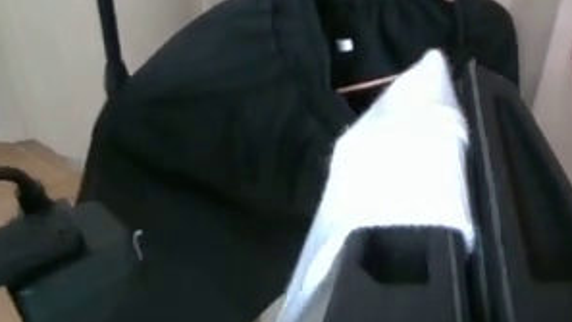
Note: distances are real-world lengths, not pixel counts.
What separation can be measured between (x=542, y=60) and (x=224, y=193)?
41.0 centimetres

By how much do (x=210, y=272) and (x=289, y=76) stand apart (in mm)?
254

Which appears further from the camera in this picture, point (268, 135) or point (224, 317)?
point (224, 317)

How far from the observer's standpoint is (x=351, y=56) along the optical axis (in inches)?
24.20

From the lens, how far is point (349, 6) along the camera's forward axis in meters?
0.593

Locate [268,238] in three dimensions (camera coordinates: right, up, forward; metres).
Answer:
(-0.016, -0.080, 0.686)

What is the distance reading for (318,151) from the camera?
1.951 ft

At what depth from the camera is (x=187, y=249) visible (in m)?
0.682

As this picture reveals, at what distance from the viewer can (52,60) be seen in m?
1.653

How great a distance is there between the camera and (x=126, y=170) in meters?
0.635

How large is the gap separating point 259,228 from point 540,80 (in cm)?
38.5

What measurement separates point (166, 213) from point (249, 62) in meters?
0.183

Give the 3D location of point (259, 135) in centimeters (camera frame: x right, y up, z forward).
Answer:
(-2.3, 2.4, 60.9)

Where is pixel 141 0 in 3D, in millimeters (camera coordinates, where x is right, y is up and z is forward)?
(-267, 304, 1237)

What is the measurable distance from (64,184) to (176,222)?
1.361 metres

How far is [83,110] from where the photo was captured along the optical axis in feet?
5.513

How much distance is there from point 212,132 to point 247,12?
0.122 m

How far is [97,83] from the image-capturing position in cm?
155.0

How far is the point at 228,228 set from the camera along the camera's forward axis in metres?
0.676
